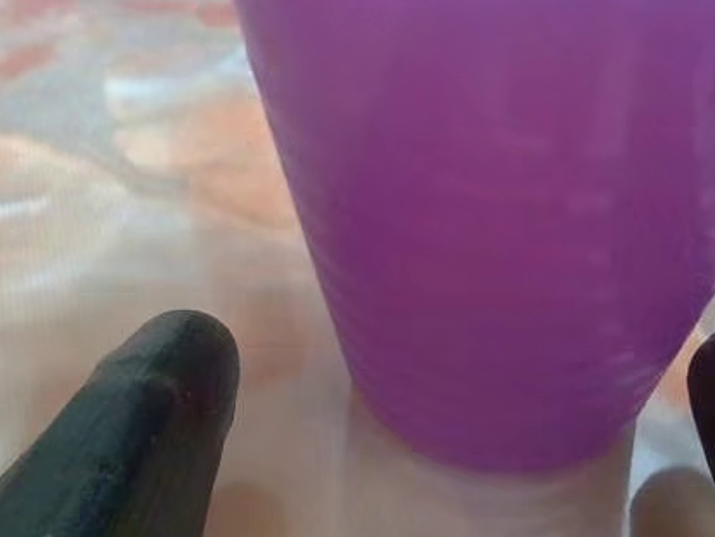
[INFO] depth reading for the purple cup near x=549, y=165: 6.0cm
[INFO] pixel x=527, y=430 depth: 9.9cm
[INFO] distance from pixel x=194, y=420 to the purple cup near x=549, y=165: 4.9cm
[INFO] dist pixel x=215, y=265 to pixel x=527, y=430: 8.1cm
